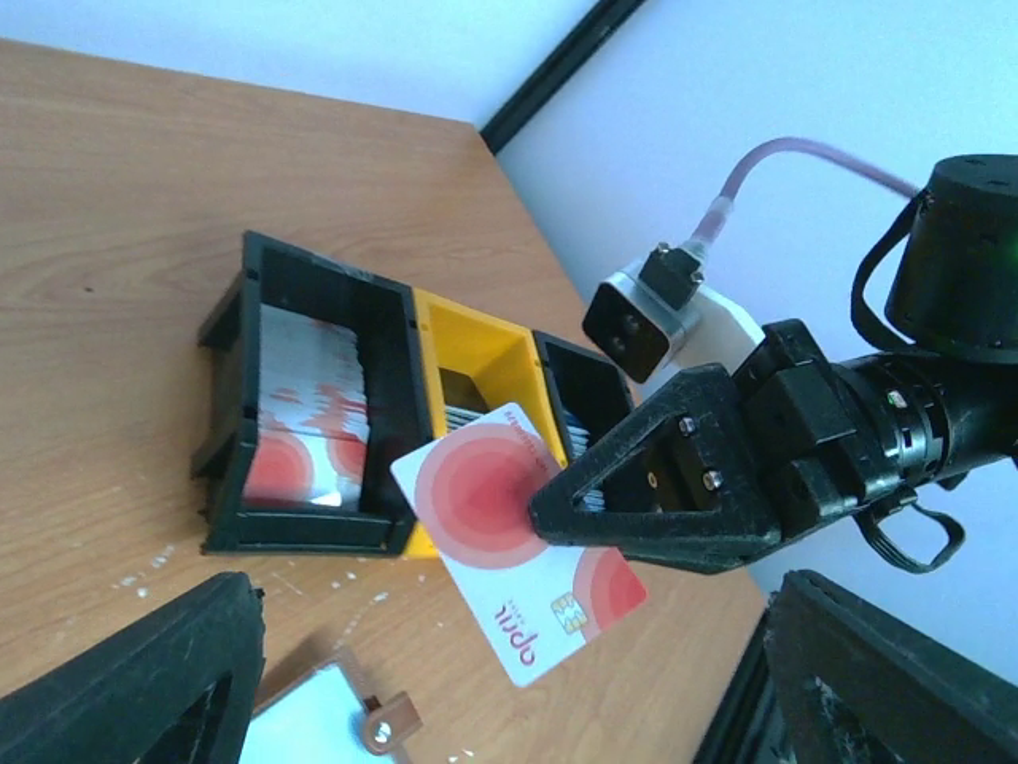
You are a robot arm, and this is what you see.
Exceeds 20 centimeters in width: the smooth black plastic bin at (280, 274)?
no

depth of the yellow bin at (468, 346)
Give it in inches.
Approximately 20.0 inches.

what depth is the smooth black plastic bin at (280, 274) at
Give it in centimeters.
Roughly 39.7 centimeters.

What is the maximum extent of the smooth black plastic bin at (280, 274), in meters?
Roughly 0.184 meters.

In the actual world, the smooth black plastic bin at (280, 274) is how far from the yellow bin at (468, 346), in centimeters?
Roughly 16.4 centimeters in a straight line.

